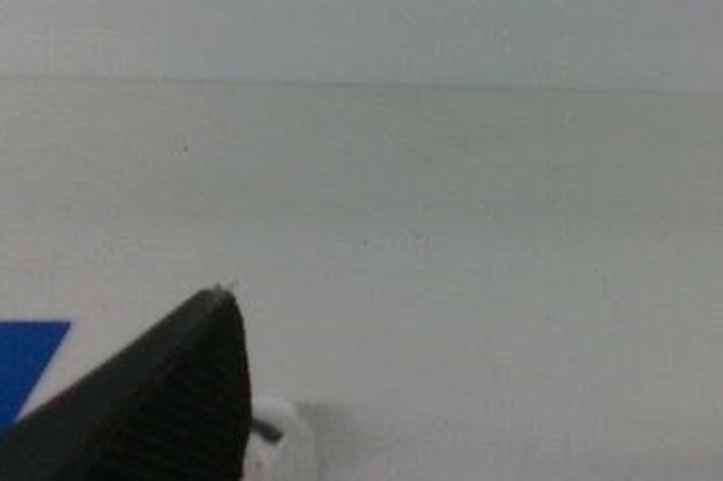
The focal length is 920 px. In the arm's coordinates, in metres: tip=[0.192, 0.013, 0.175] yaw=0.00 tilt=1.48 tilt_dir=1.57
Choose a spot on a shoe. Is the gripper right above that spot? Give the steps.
Shoe: at (282, 443)
Spot straight below the gripper: below the image
Error right in the image ≈ -0.073 m
Error up in the image ≈ 0.159 m
Image right, in the arm's axes = (cos(yaw), sin(yaw)) = (cos(0.00), sin(0.00)) = (1.000, 0.000)
Image up, in the arm's axes = (-sin(yaw), cos(yaw)) = (0.000, 1.000)
Move = error right × image right + error up × image up = -0.073 × (1.000, 0.000) + 0.159 × (0.000, 1.000) = (-0.073, 0.159) m
Goal = tip + move = (0.192, 0.013) + (-0.073, 0.159) = (0.119, 0.172) m
Length of the move = √((-0.073)² + 0.159²) = 0.175 m
Lined up (within 0.02 m)? 0.175 ≥ 0.02, so no
